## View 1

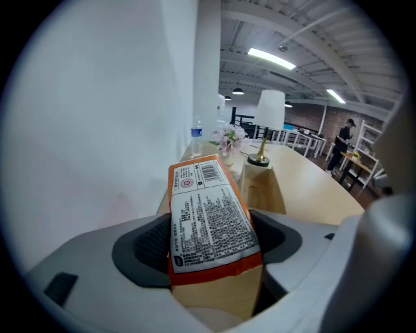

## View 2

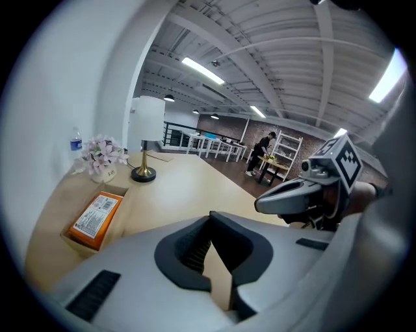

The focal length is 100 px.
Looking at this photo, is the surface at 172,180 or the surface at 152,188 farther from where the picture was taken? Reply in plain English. The surface at 172,180 is more distant.
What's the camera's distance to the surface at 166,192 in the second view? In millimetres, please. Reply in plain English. It's about 414 mm away.
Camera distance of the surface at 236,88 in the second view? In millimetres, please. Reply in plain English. It's about 3573 mm away.
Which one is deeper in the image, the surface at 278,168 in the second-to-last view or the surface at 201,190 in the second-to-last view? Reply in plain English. The surface at 278,168 in the second-to-last view.
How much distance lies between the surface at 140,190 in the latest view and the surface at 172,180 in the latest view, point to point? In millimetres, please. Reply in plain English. Estimated: 180 mm.
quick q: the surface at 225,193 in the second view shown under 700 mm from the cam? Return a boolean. True
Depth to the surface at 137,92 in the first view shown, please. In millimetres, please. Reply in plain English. 145 mm or so.
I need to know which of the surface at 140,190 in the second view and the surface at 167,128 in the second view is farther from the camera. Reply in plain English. The surface at 167,128 in the second view, I'd say.
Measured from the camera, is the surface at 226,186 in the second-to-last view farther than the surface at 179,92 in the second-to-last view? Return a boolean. False
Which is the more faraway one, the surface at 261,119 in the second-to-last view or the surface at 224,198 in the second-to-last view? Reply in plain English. The surface at 261,119 in the second-to-last view, it's more distant.
